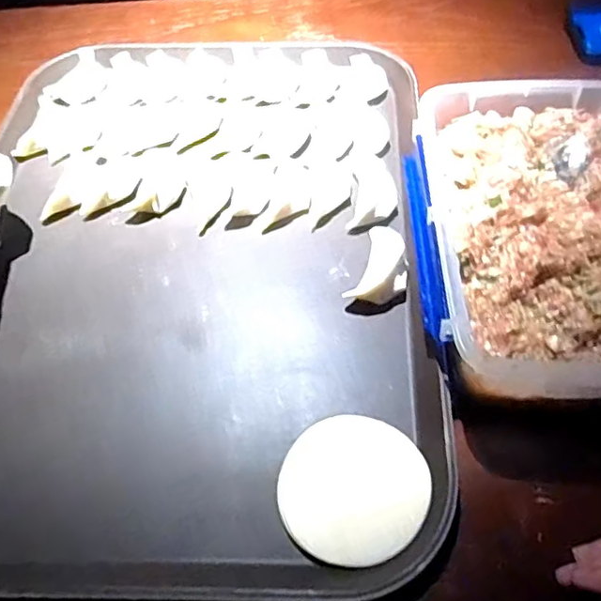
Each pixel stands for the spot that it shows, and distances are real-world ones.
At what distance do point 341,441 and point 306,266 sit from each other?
0.14 m

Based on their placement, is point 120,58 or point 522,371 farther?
point 120,58

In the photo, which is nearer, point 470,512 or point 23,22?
point 470,512

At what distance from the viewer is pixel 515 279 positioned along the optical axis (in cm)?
36.2

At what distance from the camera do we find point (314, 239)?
0.46m

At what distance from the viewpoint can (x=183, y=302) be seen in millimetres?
439

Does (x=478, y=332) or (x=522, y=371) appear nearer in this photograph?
(x=522, y=371)

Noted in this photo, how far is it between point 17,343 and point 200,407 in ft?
0.48

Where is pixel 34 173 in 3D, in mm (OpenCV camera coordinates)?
(-234, -113, 525)

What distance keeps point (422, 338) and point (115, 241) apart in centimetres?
25.6

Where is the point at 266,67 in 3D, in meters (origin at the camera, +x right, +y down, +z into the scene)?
(-0.033, -0.231, 0.573)

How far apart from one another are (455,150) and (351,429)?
0.22 m

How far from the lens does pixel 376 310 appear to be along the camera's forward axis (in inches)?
16.68

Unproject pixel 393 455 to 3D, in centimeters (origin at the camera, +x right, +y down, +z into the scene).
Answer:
(5.8, 9.6, 36.2)

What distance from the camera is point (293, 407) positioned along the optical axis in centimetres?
39.1

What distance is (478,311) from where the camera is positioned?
0.37 meters

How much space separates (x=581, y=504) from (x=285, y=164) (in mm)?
336

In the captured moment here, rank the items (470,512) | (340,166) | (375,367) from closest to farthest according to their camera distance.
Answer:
(470,512), (375,367), (340,166)

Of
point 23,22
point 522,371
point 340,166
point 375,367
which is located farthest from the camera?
point 23,22

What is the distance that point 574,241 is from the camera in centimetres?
36.3

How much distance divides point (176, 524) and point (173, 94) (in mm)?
394

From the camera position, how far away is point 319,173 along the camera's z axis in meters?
0.50

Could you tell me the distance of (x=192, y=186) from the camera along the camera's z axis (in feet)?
1.62
